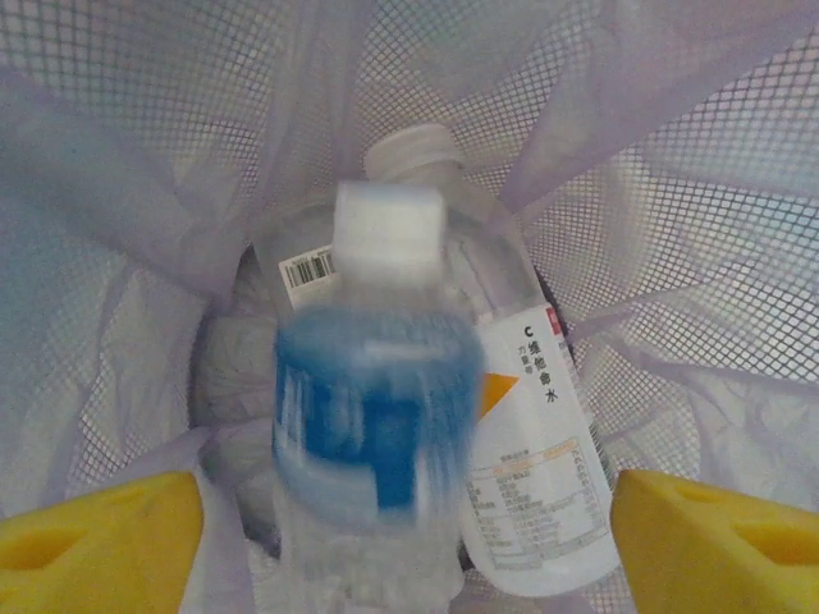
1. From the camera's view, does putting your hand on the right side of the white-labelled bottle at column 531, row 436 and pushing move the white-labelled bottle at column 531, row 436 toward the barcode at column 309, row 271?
Yes
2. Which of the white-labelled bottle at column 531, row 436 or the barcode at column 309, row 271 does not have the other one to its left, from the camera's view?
The barcode
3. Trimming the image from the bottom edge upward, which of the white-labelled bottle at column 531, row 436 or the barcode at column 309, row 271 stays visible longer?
The barcode
